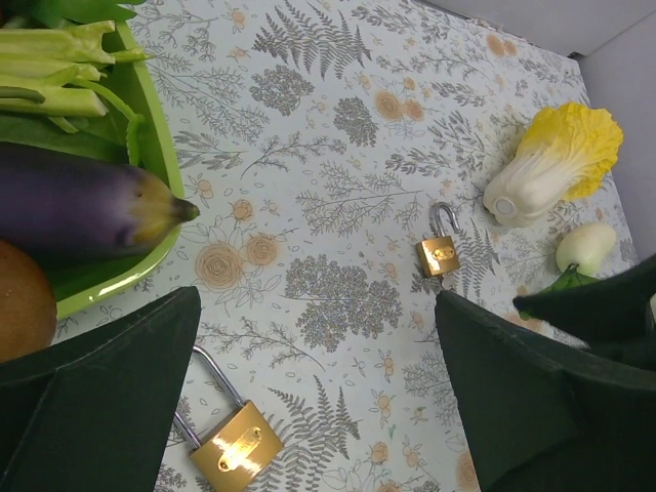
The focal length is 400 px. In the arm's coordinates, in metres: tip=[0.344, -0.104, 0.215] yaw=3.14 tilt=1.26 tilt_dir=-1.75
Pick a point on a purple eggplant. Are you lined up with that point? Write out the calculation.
Purple eggplant: pixel (69, 205)
Going straight down, the gripper lands at: (195, 345)
Offset right in the image ≈ -0.091 m
Offset up in the image ≈ 0.053 m
Image right, in the arm's axes = (cos(yaw), sin(yaw)) = (cos(3.14), sin(3.14)) = (-1.000, 0.002)
Image up, in the arm's axes = (-sin(yaw), cos(yaw)) = (-0.002, -1.000)
Move = offset right × image right + offset up × image up = -0.091 × (-1.000, 0.002) + 0.053 × (-0.002, -1.000) = (0.091, -0.053) m
Goal = tip + move = (0.344, -0.104) + (0.091, -0.053) = (0.435, -0.157) m
Length of the move = √(0.091² + (-0.053)²) = 0.105 m
Lined up (within 0.02 m)? 0.105 ≥ 0.02, so no
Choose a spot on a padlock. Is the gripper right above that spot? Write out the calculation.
Padlock: pixel (438, 255)
Going straight down, the gripper lands at: (195, 345)
Offset right in the image ≈ 0.244 m
Offset up in the image ≈ 0.106 m
Image right, in the arm's axes = (cos(yaw), sin(yaw)) = (cos(3.14), sin(3.14)) = (-1.000, 0.002)
Image up, in the arm's axes = (-sin(yaw), cos(yaw)) = (-0.002, -1.000)
Move = offset right × image right + offset up × image up = 0.244 × (-1.000, 0.002) + 0.106 × (-0.002, -1.000) = (-0.244, -0.106) m
Goal = tip + move = (0.344, -0.104) + (-0.244, -0.106) = (0.100, -0.210) m
Length of the move = √((-0.244)² + (-0.106)²) = 0.266 m
Lined up (within 0.02 m)? 0.266 ≥ 0.02, so no
